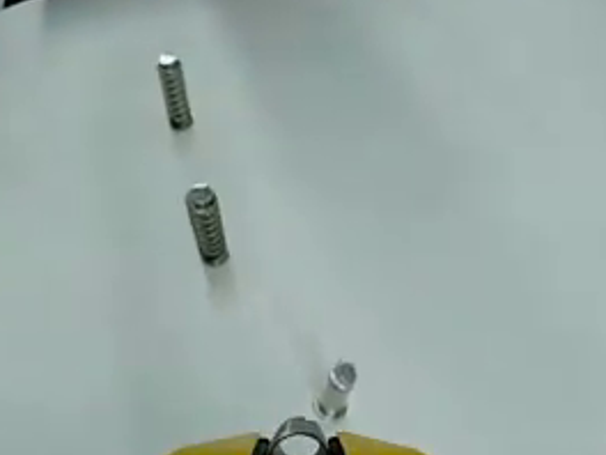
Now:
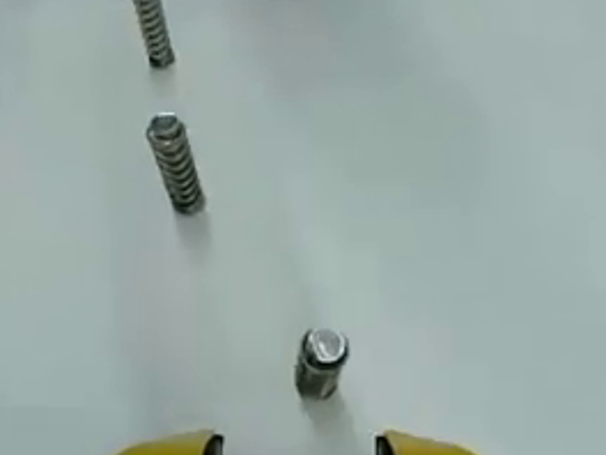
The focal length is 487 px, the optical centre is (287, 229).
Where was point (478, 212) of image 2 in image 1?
[463, 257]
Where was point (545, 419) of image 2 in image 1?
[523, 431]
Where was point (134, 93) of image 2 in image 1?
[157, 151]
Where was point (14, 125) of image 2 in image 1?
[46, 178]
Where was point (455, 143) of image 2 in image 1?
[443, 195]
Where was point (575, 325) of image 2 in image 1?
[548, 351]
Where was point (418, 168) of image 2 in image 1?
[411, 220]
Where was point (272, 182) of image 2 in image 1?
[285, 235]
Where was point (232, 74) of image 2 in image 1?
[246, 135]
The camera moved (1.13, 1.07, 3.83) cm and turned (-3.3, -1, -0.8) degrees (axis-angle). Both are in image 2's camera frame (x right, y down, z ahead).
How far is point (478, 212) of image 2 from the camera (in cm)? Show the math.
Match in image 1: (463, 257)
Lens distortion: too large to triangulate
Depth by eye ≈ 23.3 cm
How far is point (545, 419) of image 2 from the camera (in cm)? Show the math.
Match in image 1: (523, 431)
Lens distortion: too large to triangulate
Depth by eye ≈ 18.1 cm
